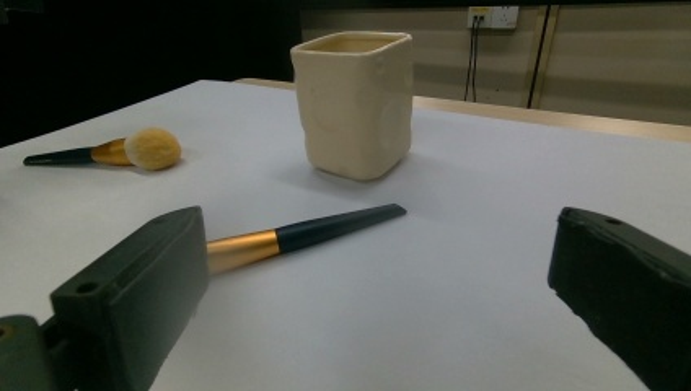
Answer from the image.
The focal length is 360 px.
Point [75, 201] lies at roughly 0.33 m from the camera.
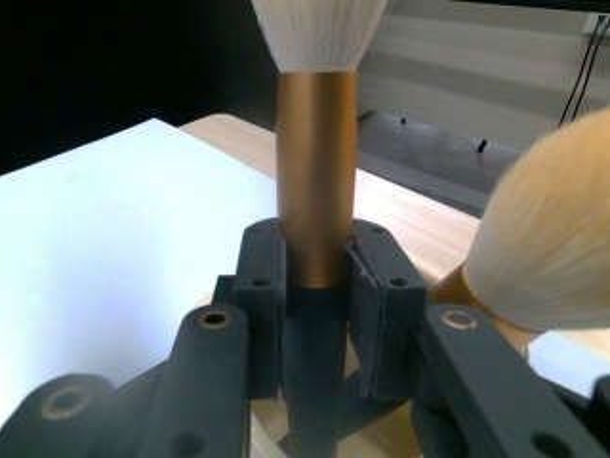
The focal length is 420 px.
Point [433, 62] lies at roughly 1.34 m from the camera.
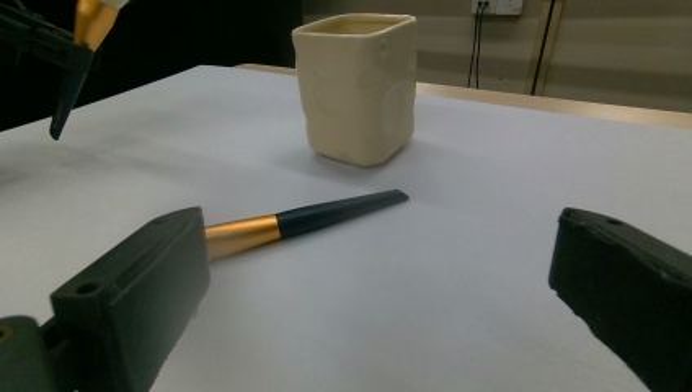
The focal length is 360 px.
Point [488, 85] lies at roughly 1.43 m from the camera.
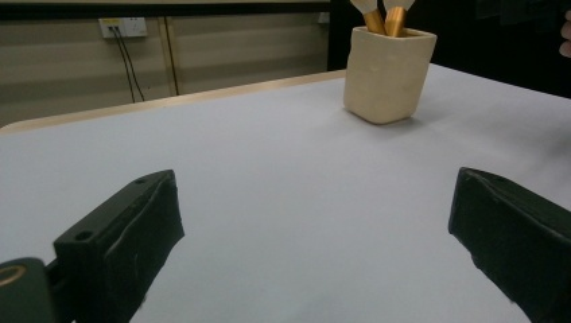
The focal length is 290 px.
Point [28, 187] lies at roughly 0.25 m from the camera.
